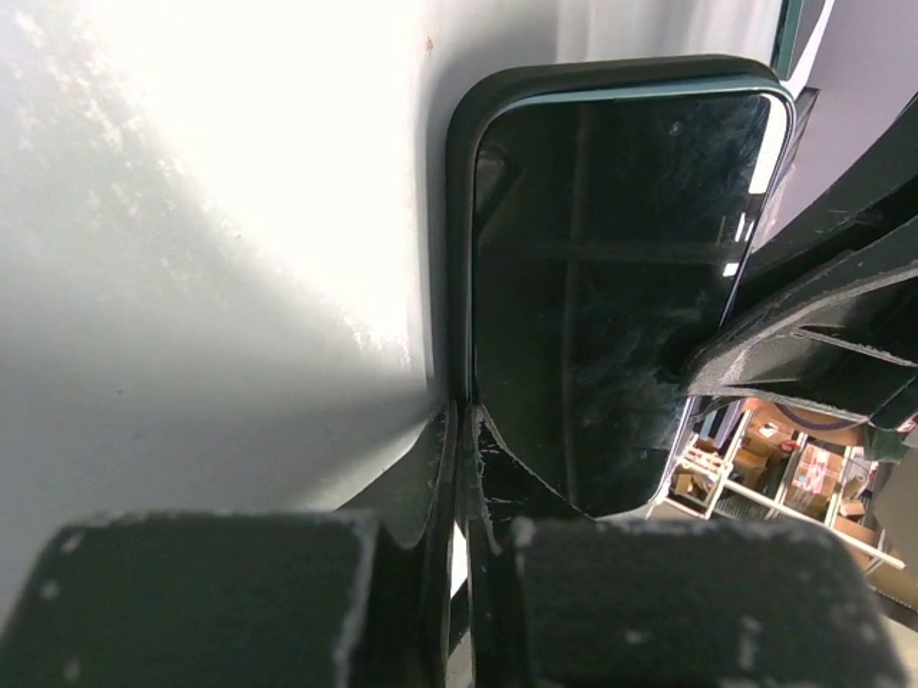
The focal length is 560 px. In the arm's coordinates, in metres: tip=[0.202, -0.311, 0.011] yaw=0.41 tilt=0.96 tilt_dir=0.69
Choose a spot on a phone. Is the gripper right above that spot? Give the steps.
Phone: at (607, 201)
Spot straight below the gripper: (441, 407)
Offset right in the picture ≈ 0.027 m
Offset up in the picture ≈ 0.056 m
Picture right, in the arm's axes = (cos(yaw), sin(yaw)) = (cos(0.41), sin(0.41)) = (0.917, 0.399)
Picture up, in the arm's axes = (-sin(yaw), cos(yaw)) = (-0.399, 0.917)
Move = offset right × picture right + offset up × picture up = 0.027 × (0.917, 0.399) + 0.056 × (-0.399, 0.917) = (0.002, 0.062) m
New position = tip + move = (0.202, -0.311) + (0.002, 0.062) = (0.204, -0.249) m
Length of the move = √(0.002² + 0.062²) = 0.062 m
Lined up (within 0.02 m)? 0.062 ≥ 0.02, so no
